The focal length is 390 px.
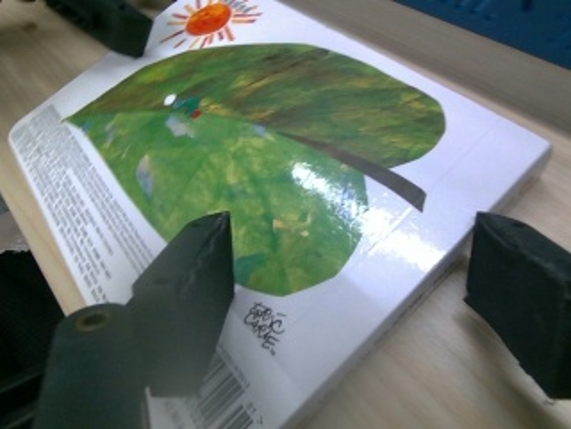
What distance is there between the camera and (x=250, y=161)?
0.374 feet

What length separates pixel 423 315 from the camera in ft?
0.351

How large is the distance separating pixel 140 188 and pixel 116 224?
0.015 m

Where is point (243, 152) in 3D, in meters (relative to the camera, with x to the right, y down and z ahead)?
(-0.012, -0.018, 0.117)

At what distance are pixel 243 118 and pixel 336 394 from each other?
93mm

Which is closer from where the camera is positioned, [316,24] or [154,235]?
[154,235]

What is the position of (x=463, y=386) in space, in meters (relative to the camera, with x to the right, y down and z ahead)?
(0.046, 0.044, 0.096)

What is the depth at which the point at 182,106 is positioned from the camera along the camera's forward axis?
15.5cm

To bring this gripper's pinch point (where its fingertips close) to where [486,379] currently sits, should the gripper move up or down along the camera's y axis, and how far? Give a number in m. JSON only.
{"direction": "down", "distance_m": 0.036}

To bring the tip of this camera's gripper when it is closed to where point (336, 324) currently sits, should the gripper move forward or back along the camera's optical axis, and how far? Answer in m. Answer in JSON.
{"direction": "back", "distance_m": 0.027}

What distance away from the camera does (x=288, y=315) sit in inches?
3.47

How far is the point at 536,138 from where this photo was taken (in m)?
0.092

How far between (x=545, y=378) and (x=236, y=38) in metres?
0.163

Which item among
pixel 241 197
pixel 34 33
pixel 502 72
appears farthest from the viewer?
pixel 34 33

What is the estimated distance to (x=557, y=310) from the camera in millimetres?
60

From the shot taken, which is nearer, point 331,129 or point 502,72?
point 331,129

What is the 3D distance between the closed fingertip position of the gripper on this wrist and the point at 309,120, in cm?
3.7

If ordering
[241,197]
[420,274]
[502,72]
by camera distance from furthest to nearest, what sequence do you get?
[502,72]
[241,197]
[420,274]

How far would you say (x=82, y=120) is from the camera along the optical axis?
0.172 m

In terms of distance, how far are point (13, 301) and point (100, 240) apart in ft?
0.437

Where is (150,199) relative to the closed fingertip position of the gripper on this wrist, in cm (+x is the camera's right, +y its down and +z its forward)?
(-6.0, -1.1, 1.5)

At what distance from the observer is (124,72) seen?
0.181 m

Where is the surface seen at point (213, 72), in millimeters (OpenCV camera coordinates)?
(-29, -58, 162)

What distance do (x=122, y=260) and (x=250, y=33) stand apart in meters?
0.109

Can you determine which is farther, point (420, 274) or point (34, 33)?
point (34, 33)

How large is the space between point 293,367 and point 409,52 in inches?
4.98

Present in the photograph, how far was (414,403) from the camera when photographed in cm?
9.9
